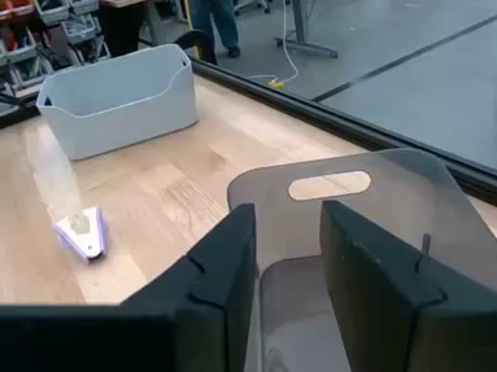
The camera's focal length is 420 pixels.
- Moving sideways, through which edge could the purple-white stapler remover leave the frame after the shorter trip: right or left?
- Left
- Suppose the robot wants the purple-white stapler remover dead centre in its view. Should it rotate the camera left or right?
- Left
